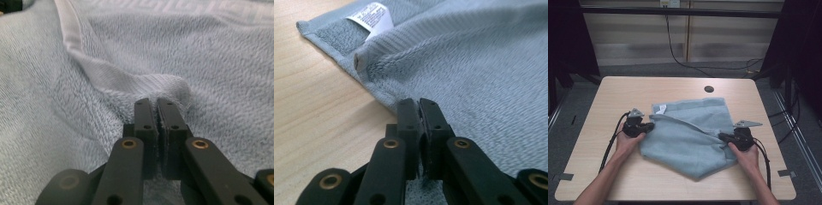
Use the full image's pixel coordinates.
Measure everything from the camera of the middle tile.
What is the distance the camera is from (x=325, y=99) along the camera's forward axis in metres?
0.121

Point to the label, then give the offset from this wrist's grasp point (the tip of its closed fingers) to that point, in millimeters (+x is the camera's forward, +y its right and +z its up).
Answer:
[373, 15], offset (52, -36, 87)

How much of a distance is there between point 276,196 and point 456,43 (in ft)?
0.549

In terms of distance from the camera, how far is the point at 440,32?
16.6 cm

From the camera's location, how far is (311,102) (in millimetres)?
118

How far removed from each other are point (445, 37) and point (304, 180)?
15.1cm

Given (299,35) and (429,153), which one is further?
(299,35)

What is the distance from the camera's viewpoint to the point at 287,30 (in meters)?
0.150

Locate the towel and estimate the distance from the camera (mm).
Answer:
(494,85), 151 mm

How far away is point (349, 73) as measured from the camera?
125mm

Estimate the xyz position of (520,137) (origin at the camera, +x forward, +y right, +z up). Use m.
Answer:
(0.122, 0.069, -0.023)

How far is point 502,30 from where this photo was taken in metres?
0.197

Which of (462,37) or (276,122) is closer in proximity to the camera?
(276,122)

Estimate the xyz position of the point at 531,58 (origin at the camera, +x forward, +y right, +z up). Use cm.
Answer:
(18.9, 11.7, 4.3)

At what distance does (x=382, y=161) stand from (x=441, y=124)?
0.108ft

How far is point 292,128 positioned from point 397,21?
0.423 ft

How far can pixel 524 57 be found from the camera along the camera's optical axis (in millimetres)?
187

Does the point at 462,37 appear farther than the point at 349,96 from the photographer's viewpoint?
Yes

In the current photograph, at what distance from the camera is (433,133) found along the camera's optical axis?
0.258 feet
